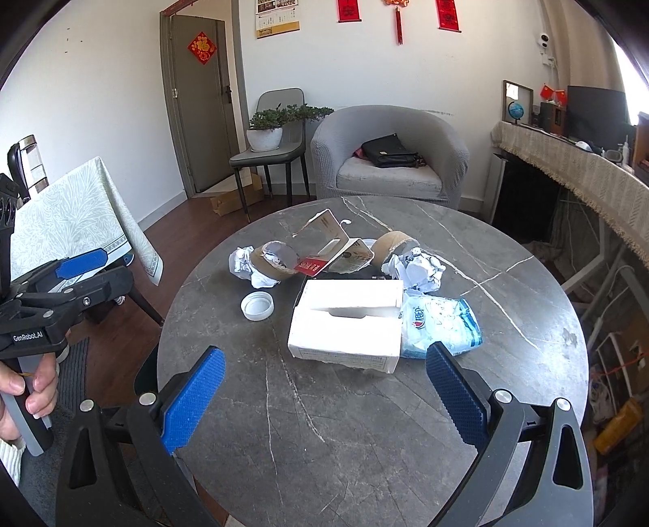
* **width of the white carton:** 7.5 centimetres
* **distant one of the round grey marble table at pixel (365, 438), the white bottle cap:** The white bottle cap
* **line length the round grey marble table to the blue-white tissue pack at pixel (442, 324):** 10.5 centimetres
